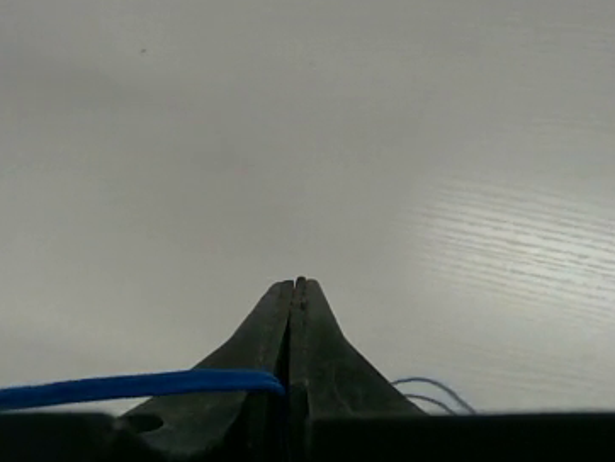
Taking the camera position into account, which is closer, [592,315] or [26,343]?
[592,315]

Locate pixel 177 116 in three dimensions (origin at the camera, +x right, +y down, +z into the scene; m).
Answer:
(-0.074, -0.066, 0.384)

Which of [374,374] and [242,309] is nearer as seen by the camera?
[374,374]

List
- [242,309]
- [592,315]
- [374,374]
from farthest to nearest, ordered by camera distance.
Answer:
1. [242,309]
2. [592,315]
3. [374,374]

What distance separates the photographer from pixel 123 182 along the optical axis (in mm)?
379

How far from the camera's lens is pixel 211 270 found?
0.358m

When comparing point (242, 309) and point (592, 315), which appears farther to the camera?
point (242, 309)

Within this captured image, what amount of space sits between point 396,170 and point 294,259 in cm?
7.1

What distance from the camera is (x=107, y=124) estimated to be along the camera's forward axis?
15.35 inches

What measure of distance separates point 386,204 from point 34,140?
210mm

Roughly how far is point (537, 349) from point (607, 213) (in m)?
0.077

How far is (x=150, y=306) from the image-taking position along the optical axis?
35.8 centimetres

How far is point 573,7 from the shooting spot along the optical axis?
0.362 meters

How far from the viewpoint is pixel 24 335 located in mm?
366

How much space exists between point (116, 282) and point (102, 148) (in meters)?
0.080

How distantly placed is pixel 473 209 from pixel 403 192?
0.121 feet

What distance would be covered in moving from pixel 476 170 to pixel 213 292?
0.498 ft

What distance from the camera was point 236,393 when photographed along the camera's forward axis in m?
0.087

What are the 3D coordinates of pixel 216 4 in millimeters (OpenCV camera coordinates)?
(-54, -136, 399)

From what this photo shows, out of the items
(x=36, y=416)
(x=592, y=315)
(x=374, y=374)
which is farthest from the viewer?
(x=592, y=315)

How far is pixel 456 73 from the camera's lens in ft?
1.192

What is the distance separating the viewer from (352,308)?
341mm

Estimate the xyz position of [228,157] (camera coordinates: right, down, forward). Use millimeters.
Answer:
(-44, -41, 372)
